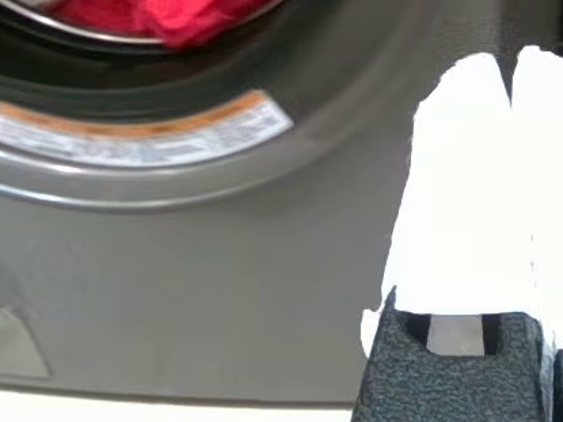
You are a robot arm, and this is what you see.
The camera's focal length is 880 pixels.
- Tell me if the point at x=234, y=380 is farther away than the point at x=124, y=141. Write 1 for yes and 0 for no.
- 1
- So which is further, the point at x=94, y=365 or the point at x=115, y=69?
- The point at x=94, y=365, I'd say.
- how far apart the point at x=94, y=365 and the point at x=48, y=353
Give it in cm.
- The distance is about 4.3 centimeters.
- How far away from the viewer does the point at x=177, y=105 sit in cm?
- Around 66.7 centimeters.
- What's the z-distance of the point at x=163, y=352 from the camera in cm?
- Depth: 85.6 centimeters.
